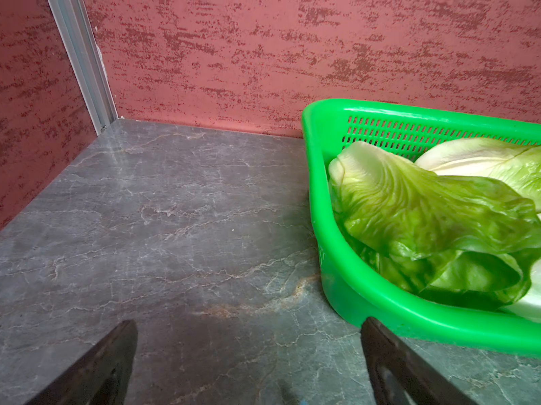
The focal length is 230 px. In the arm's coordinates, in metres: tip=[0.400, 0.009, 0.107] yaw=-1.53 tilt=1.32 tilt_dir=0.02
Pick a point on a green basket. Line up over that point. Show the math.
Green basket: pixel (404, 130)
Going straight down, the gripper lands at: (236, 388)
Error right in the image ≈ 0.205 m
Error up in the image ≈ 0.240 m
Image right, in the arm's axes = (cos(yaw), sin(yaw)) = (cos(-1.53), sin(-1.53)) = (0.041, -0.999)
Image up, in the arm's axes = (-sin(yaw), cos(yaw)) = (0.999, 0.041)
Move = error right · image right + error up · image up = 0.205 · (0.041, -0.999) + 0.240 · (0.999, 0.041) = (0.248, -0.195) m
New position = tip + move = (0.400, 0.009) + (0.248, -0.195) = (0.648, -0.186) m
Distance to move = √(0.248² + (-0.195)²) = 0.315 m
Lined up to begin with (within 0.02 m)? 0.315 ≥ 0.02, so no
